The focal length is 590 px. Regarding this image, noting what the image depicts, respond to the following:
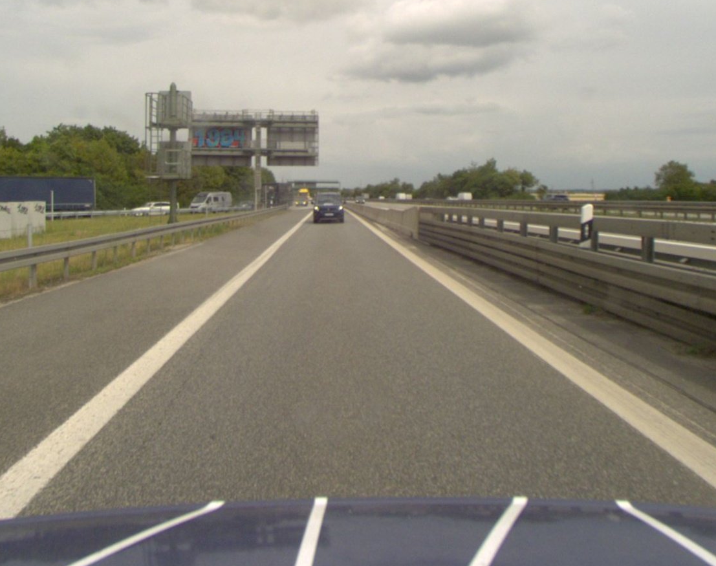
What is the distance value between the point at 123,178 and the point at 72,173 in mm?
6925

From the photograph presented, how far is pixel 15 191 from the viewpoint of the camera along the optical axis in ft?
159

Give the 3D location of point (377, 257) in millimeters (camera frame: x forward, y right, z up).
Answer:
(15634, 441, 702)

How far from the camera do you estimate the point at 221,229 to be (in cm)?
2642

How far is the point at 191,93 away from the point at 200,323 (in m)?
20.0

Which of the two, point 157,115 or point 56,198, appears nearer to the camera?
point 157,115

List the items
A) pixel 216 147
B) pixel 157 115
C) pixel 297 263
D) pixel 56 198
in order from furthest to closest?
pixel 216 147 → pixel 56 198 → pixel 157 115 → pixel 297 263

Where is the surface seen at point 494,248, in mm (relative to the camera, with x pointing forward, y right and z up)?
(11414, 2543, 687)

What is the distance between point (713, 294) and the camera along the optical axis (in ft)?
19.2

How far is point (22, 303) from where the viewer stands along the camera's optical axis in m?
9.78

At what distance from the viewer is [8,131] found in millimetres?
73918

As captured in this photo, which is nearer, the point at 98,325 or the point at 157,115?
the point at 98,325

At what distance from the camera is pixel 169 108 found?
24.9 metres

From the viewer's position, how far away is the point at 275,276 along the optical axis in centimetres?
1223

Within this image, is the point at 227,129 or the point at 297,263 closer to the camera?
the point at 297,263

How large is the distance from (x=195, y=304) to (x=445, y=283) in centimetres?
466

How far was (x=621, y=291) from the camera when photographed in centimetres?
662

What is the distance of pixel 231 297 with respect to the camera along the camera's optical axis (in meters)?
9.76

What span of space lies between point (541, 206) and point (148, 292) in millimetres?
42590

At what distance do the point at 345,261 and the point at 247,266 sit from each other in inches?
97.1

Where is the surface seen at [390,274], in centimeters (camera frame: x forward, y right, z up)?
(1233, 61, 20)

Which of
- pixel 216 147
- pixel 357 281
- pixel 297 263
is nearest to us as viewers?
pixel 357 281

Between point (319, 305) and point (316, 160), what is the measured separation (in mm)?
57491
